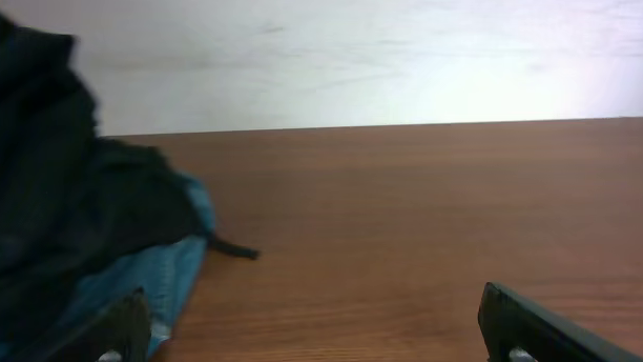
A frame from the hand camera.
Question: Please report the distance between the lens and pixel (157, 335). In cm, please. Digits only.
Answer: 25.7

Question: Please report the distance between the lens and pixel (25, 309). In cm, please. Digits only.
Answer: 19.5

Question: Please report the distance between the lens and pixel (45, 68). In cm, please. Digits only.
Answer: 20.9

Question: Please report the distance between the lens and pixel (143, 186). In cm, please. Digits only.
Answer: 28.1

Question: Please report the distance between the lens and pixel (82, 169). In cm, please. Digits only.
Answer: 23.4

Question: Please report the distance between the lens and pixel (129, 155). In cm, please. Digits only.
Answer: 28.6

